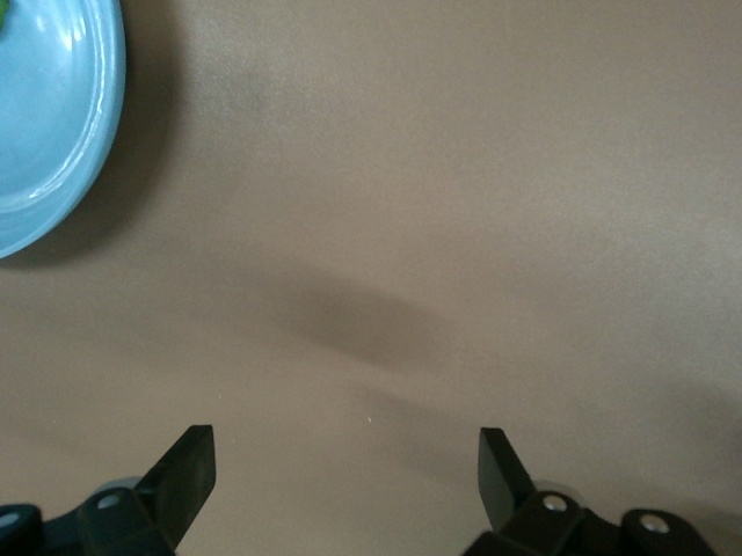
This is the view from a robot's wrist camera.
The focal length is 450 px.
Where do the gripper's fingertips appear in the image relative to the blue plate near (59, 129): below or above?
below
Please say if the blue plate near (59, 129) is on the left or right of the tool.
left
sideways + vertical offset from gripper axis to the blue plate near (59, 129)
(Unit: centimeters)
left 13.2 centimeters and up 12.8 centimeters
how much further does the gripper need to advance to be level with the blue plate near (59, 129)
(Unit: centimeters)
4.8 centimeters
